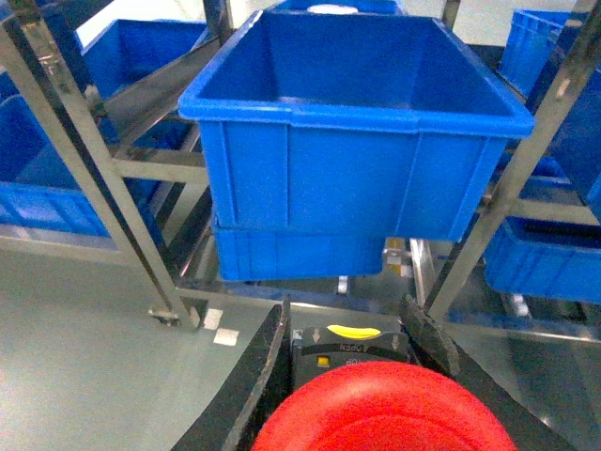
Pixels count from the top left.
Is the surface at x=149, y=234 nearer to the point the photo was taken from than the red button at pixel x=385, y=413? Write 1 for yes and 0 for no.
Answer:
0
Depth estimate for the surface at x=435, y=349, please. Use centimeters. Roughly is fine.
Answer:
7 cm.
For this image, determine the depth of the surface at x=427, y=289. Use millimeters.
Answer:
The surface at x=427, y=289 sits about 950 mm away.
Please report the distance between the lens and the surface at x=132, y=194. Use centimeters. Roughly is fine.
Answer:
Approximately 71 cm.
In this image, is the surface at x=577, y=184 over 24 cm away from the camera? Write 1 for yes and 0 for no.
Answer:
1
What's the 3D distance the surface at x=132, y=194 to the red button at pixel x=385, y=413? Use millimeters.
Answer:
Approximately 745 mm.
